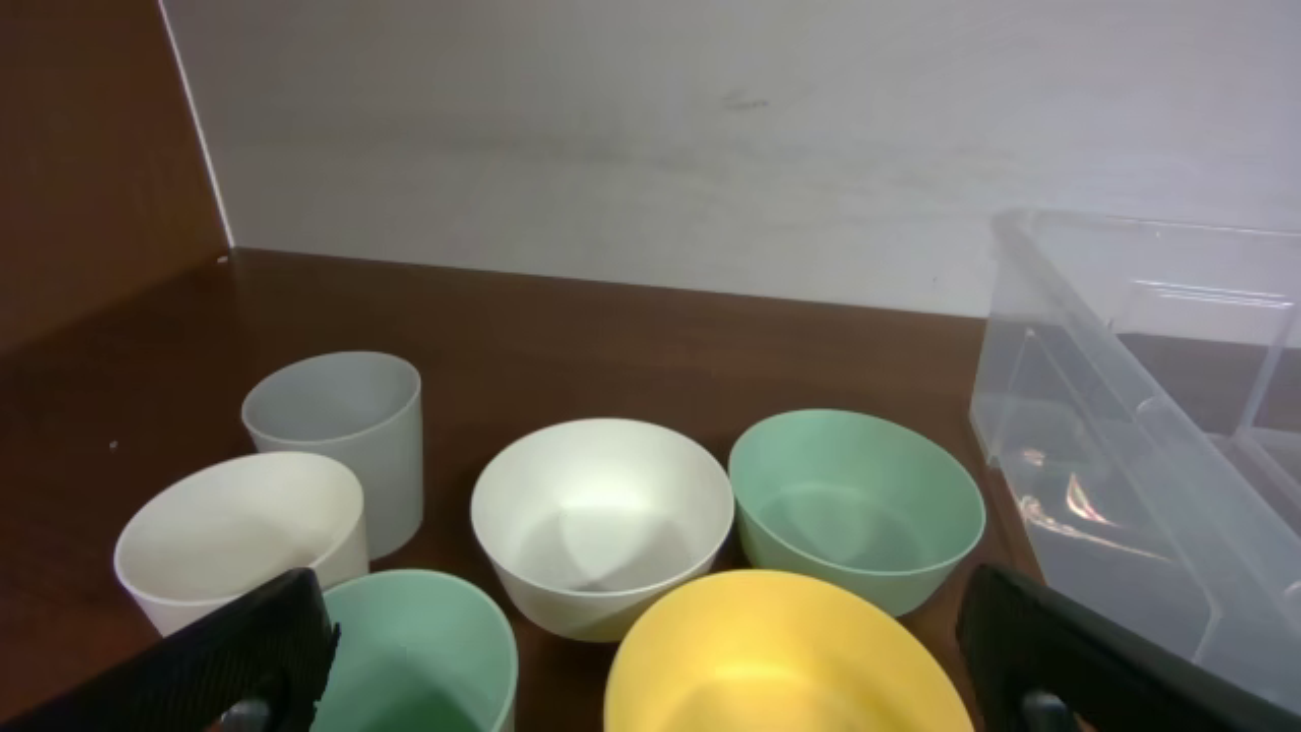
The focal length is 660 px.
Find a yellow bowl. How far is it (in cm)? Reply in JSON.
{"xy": [761, 651], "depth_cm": 26.6}
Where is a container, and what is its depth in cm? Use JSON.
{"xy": [1135, 403], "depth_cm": 23.7}
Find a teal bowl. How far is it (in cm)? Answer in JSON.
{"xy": [427, 657], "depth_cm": 22.0}
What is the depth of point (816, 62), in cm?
52.3
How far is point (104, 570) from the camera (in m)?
0.312
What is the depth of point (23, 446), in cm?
39.3
